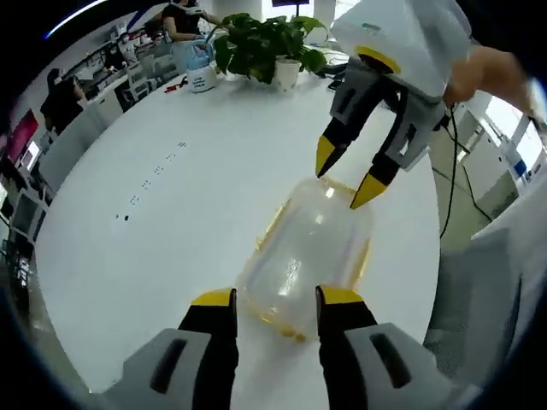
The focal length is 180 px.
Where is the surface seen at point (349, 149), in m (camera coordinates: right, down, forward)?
(0.160, -0.120, 0.361)

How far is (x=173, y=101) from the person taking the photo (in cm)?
51.3

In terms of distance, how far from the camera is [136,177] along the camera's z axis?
0.320 m

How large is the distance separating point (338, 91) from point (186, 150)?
1.108 feet

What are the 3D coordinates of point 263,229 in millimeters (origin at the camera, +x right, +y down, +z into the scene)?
(-20, 36, 264)

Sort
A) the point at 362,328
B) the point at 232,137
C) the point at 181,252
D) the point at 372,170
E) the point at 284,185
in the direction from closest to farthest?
the point at 362,328
the point at 372,170
the point at 181,252
the point at 284,185
the point at 232,137

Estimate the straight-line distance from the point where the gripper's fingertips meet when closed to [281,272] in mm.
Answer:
115

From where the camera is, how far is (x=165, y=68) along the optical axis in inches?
55.07

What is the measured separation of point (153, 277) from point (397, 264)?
38.5 centimetres

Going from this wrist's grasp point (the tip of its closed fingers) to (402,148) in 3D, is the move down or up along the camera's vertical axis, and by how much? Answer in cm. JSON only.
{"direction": "up", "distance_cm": 9.6}

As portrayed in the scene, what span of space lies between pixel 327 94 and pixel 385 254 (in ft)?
1.726

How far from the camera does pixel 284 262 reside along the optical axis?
23.9cm

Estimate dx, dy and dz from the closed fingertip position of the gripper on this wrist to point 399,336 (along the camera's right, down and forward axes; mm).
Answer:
(50, 1, -81)

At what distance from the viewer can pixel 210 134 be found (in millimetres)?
384

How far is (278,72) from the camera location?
426 mm

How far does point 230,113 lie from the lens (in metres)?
0.433

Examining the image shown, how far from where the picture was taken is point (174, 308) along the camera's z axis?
19.5 centimetres

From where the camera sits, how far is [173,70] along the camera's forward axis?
4.708ft

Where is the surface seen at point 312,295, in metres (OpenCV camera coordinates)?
(0.047, 0.120, 0.216)

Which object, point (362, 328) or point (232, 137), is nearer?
point (362, 328)

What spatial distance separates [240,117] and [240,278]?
38.0 centimetres

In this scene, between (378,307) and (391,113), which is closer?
(378,307)

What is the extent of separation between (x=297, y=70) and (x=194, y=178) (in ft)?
1.384

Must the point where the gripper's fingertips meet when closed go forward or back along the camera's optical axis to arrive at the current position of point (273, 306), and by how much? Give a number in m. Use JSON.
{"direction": "forward", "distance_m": 0.083}

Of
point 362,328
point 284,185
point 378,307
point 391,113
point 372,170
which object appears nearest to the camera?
point 362,328

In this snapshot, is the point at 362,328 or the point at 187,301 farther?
the point at 187,301

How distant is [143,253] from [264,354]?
243 mm
